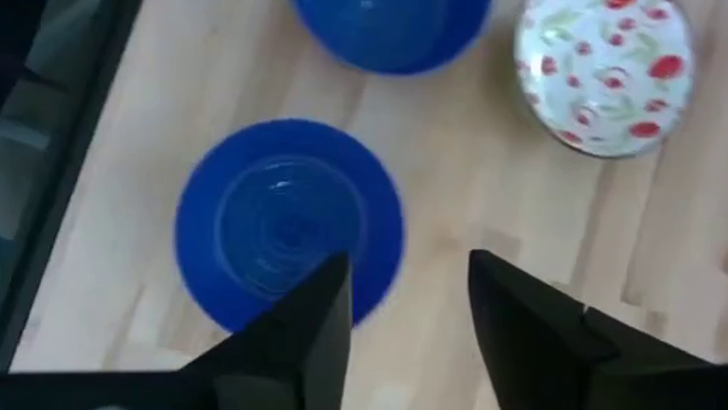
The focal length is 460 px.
Query: Let me know whether the point at (x=287, y=27) is farther from the camera than 20 cm.
Result: yes
Query: Less than 57 cm from the camera: is that where the point at (x=14, y=354) is?
Result: yes
Query: Does the gap between the lens and the point at (x=458, y=128) exceed 10 cm?
Result: yes
Query: Which one's nearer, the point at (x=318, y=340) or the point at (x=131, y=317)?
Result: the point at (x=318, y=340)
Query: I need to know if the point at (x=261, y=89) is closer than 12 cm to the camera.
Result: no
Query: What's the range from the camera to the point at (x=241, y=24)?
Result: approx. 27.9 cm
